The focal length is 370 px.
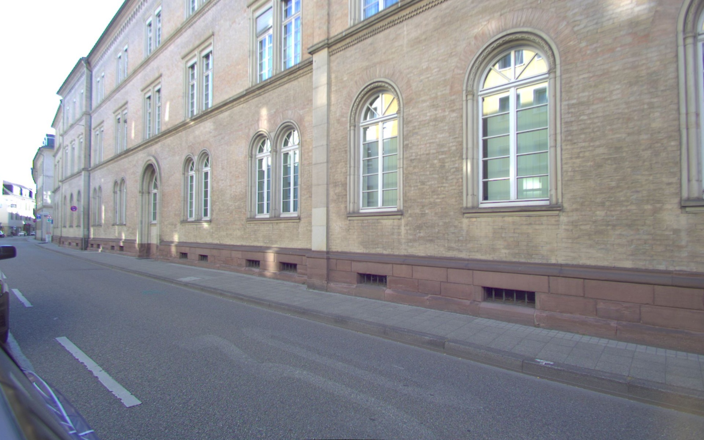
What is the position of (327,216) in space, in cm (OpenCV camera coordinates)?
(-44, -5, 882)

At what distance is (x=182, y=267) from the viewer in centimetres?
1476

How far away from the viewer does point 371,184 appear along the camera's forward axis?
8.91m

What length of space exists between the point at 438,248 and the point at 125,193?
67.8 ft

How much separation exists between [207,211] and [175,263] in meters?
3.08

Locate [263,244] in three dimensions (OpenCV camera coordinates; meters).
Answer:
(-2.56, 0.77, 11.33)

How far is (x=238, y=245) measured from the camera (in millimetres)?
12377

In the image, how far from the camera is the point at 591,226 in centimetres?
516

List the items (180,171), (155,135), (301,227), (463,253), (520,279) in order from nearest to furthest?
1. (520,279)
2. (463,253)
3. (301,227)
4. (180,171)
5. (155,135)

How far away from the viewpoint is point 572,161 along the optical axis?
5.34 metres

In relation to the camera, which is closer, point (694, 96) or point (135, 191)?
point (694, 96)

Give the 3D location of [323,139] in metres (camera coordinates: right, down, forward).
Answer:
(-0.56, -1.88, 8.95)

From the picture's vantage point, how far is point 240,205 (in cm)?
1235

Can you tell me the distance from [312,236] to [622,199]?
670cm

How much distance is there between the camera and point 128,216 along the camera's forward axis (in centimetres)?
2094

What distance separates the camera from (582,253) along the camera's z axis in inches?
206

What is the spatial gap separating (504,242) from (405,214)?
1992 mm

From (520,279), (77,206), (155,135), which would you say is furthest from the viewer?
(77,206)

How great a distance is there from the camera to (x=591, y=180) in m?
5.16

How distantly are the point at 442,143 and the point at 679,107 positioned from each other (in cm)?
327

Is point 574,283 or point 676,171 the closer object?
point 676,171

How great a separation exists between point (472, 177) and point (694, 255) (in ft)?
9.96
